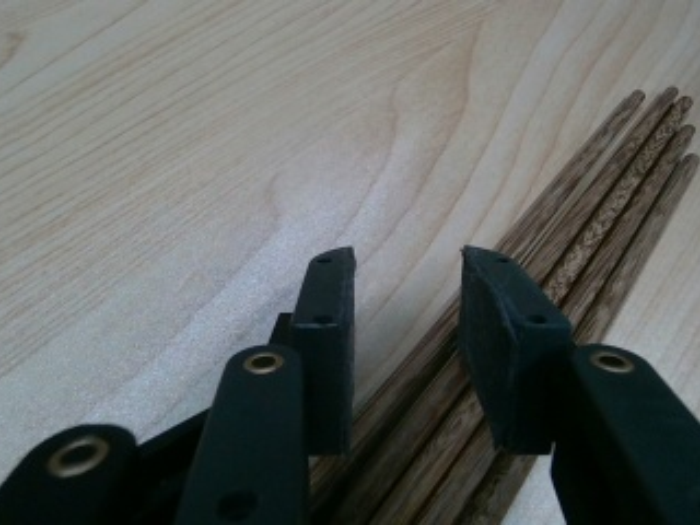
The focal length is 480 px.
Find out if pixel (617, 217) is farther than 0.06 meters from the camera

yep

Compute the depth of pixel (20, 68) in camera coordinates.

0.14 meters

Quick one: pixel (453, 169) or pixel (434, 36), which is farther out from the camera?

pixel (434, 36)

How far off is pixel (403, 329) from pixel (453, 169)?

0.05 meters

